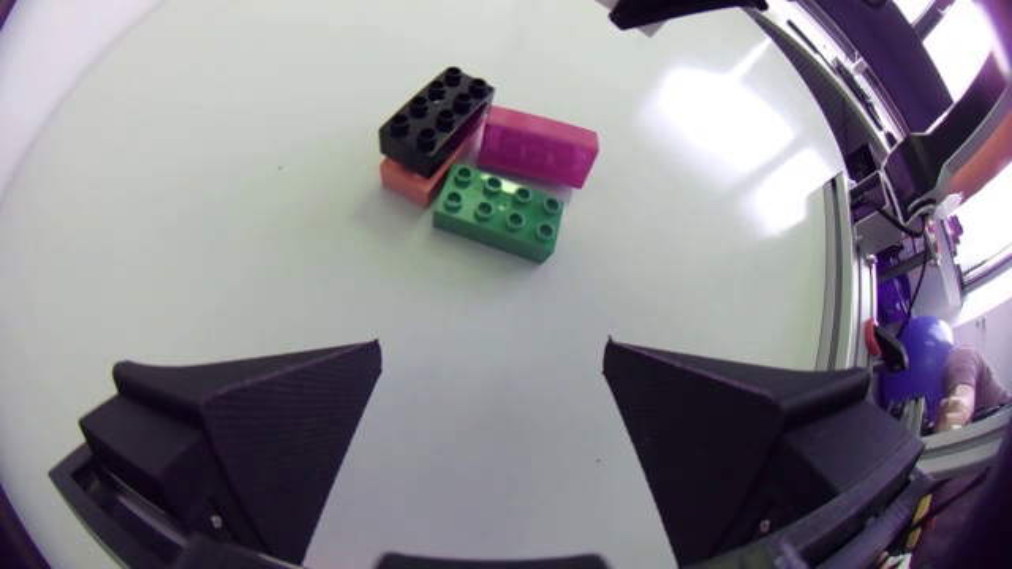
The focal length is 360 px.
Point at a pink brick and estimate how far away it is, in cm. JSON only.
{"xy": [535, 147], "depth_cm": 19.0}
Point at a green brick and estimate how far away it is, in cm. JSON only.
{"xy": [500, 214], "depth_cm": 18.3}
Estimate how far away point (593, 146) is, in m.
0.186
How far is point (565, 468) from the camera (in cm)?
15.9
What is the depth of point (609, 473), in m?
0.161
